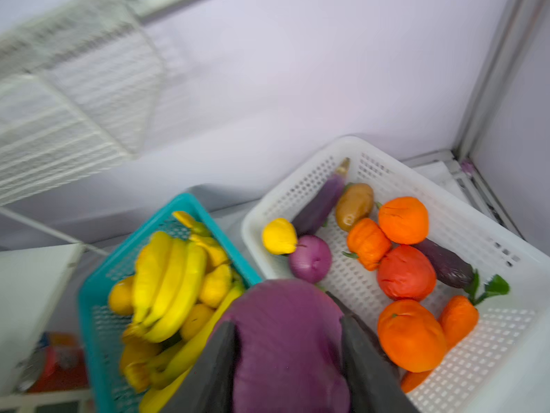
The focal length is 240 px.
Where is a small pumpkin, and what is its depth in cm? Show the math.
Location: (369, 243)
Endpoints: (357, 258), (378, 226)
Span in the image = sqrt((378 - 357)^2 + (258 - 226)^2) = 38 px
Real span: about 5.7 cm
Depth = focal length * real span / span in the image = 240 * 5.7 / 38 = 36.0 cm
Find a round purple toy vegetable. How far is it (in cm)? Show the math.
Location: (311, 257)
Endpoints: (295, 251), (329, 268)
Span in the image = sqrt((329 - 295)^2 + (268 - 251)^2) = 38 px
Real span: about 6.1 cm
Depth = focal length * real span / span in the image = 240 * 6.1 / 38 = 38.5 cm
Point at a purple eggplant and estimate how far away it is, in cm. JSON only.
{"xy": [308, 220], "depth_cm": 42.6}
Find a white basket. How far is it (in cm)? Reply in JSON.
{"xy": [471, 383], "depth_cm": 23.0}
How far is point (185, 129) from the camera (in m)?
0.403
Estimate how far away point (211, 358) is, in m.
0.071
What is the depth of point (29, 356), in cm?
32.9
